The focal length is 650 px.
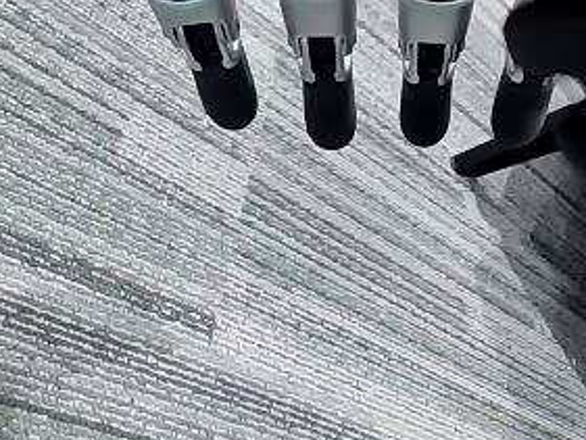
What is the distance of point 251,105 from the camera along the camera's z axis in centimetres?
18.6

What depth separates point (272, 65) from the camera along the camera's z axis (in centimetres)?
50.4

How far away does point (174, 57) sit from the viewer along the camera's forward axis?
429 millimetres

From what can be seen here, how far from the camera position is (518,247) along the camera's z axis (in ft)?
1.990

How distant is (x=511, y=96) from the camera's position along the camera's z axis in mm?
175

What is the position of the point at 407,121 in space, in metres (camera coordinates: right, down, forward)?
(0.037, -0.031, 0.210)

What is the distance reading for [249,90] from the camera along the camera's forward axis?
178 mm

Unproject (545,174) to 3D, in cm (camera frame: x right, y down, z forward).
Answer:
(28.7, -5.2, 72.1)

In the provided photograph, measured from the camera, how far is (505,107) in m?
0.197

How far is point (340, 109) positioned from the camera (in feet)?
0.660

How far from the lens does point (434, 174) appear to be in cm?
57.5
